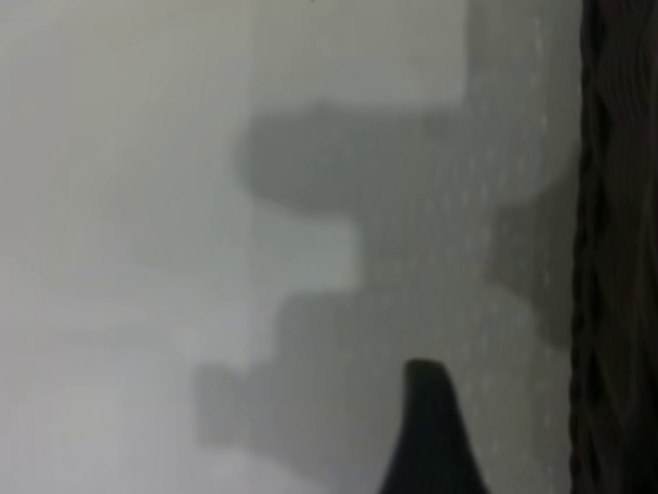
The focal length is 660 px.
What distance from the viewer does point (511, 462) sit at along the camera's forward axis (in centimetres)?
21.2

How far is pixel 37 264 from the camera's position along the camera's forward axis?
0.216m

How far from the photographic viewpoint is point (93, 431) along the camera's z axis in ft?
0.713

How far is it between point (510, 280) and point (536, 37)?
0.247ft

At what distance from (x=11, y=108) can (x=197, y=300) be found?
8.5cm

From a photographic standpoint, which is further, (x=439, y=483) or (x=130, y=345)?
(x=130, y=345)

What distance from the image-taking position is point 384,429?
213 millimetres

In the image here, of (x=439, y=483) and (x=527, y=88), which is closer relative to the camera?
(x=439, y=483)

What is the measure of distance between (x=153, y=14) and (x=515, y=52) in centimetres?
11.4

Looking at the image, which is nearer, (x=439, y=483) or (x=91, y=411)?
(x=439, y=483)

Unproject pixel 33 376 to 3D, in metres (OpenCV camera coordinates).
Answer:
(-0.096, 0.042, 0.218)

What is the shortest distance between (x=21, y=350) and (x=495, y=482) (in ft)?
0.521

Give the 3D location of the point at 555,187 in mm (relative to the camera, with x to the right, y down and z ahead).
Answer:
(71, -18, 208)

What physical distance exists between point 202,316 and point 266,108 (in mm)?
70

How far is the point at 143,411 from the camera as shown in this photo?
0.710 feet

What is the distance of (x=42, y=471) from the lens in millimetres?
219

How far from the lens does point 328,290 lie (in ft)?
0.696

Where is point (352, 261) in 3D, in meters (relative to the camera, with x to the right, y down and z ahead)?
(0.007, 0.005, 0.212)

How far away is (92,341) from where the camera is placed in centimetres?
21.6

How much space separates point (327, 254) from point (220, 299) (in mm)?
38

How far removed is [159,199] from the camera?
0.701 ft
